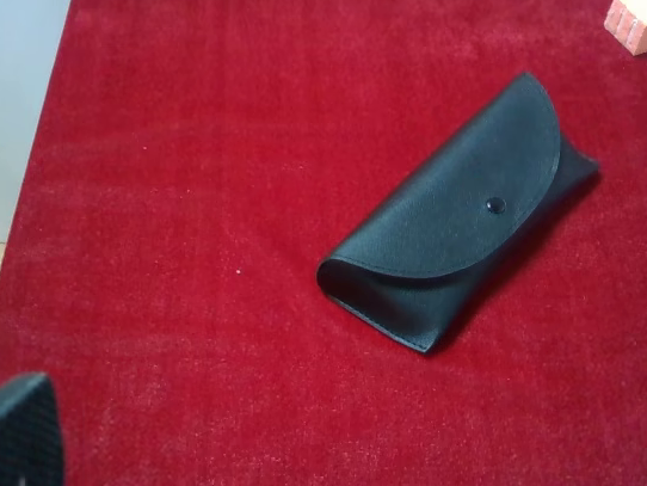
If I'm looking through this camera, how far away is pixel (535, 414) in centimetres? -> about 36.0cm
farther from camera: pixel (24, 400) than pixel (513, 431)? (yes/no) -> no
What depth would a depth sensor at the camera report for pixel (105, 51) in centimetres? -> about 49.5cm
Range to pixel (5, 334) in centimetres? -> about 39.0cm
